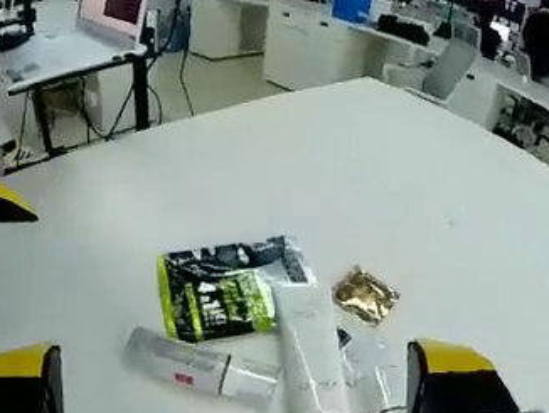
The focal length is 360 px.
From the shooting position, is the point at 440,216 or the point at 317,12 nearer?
the point at 440,216

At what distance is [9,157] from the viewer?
1350mm

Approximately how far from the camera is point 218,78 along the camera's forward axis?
3112mm

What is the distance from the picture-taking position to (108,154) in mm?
522

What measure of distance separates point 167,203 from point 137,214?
0.045 metres

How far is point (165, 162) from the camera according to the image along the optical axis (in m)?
0.525

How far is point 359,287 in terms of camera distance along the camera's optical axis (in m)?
0.378

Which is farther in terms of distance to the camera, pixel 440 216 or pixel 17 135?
pixel 17 135

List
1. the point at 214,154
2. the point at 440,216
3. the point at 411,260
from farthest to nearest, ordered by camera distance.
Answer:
the point at 214,154, the point at 440,216, the point at 411,260

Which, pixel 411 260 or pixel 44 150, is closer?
pixel 411 260

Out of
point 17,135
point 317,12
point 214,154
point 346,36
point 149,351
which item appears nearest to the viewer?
point 149,351

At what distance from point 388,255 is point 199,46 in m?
3.700

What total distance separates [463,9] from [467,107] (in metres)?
3.281

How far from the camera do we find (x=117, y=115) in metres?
1.988

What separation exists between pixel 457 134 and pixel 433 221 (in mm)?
446

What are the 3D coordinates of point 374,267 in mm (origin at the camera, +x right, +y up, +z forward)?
(120, -72, 408)

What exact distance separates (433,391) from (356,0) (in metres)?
2.967

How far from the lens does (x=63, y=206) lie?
409mm

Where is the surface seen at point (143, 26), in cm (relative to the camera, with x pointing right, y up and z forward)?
(-22.5, 32.1, 54.4)

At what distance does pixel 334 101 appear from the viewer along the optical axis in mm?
851

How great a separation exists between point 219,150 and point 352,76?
248.3 cm

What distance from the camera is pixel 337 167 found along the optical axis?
58.4 cm

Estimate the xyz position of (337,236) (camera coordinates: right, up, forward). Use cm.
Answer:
(8.0, -3.8, 44.4)
